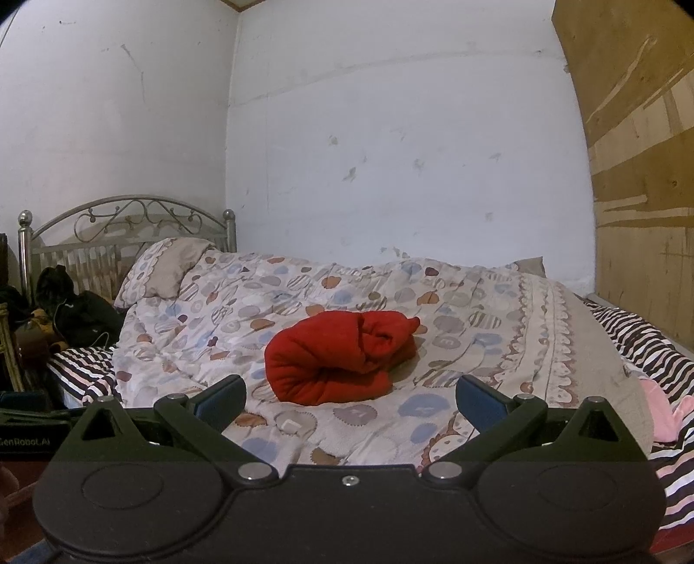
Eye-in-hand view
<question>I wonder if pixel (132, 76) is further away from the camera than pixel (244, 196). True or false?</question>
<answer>false</answer>
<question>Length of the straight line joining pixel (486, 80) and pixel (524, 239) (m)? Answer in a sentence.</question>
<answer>My estimate is 0.96 m.</answer>
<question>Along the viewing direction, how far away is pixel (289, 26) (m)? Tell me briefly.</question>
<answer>Depth: 1.80 m.</answer>
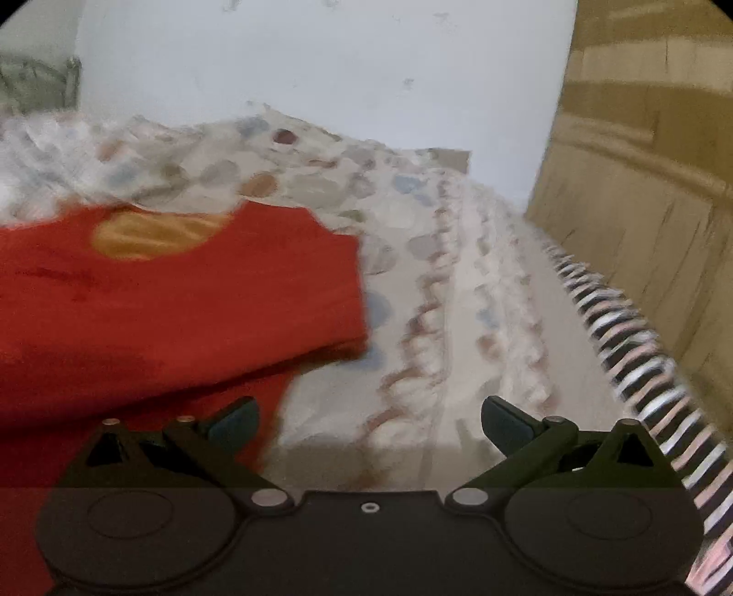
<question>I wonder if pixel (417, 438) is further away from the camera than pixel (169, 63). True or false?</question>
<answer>false</answer>
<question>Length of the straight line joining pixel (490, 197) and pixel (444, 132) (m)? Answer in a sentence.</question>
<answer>My estimate is 0.81 m.</answer>
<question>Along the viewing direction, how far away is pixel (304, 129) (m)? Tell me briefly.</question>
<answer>Depth: 0.56 m.</answer>
